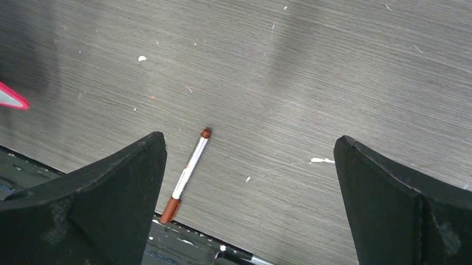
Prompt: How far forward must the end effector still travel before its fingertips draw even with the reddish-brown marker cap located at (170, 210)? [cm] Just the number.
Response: 6.1

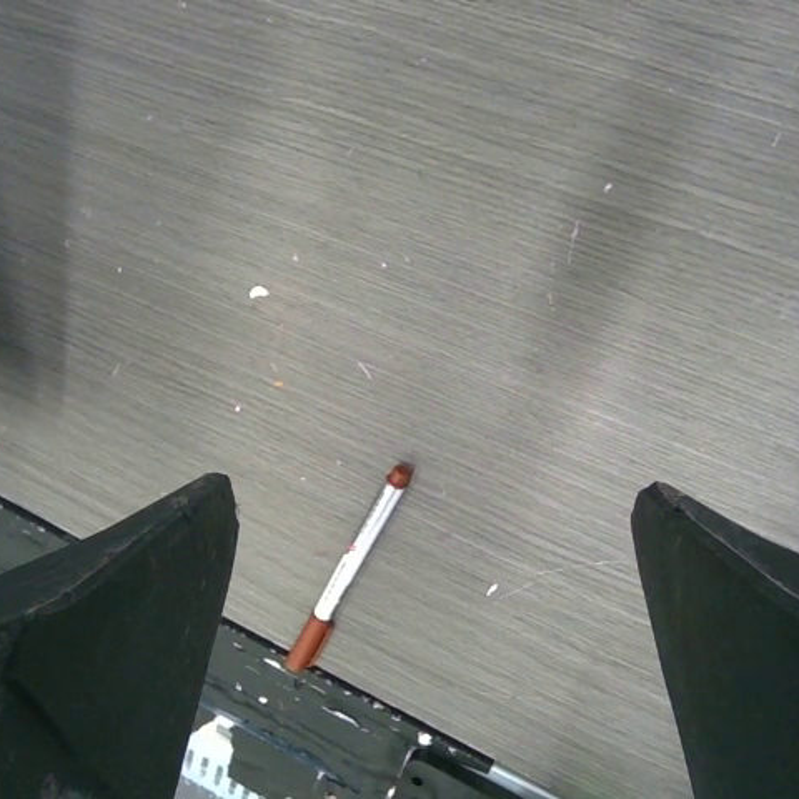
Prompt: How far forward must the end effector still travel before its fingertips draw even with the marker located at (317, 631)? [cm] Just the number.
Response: 7.5

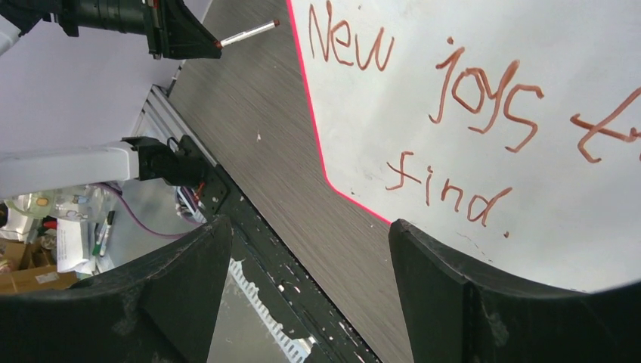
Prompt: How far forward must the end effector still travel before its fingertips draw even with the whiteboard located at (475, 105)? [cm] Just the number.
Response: 10.9

